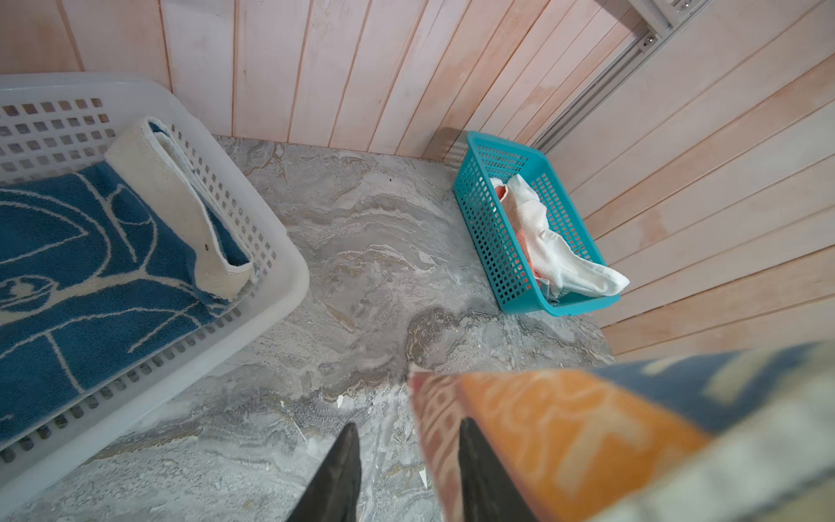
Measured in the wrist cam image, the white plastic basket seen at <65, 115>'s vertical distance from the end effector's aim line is 3 inches up.
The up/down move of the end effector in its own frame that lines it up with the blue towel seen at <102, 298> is 2 inches down.
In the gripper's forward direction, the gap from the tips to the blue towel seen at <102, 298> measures 6 inches.
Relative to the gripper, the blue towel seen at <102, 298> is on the left.
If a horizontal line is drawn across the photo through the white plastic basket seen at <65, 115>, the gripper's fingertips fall below it.
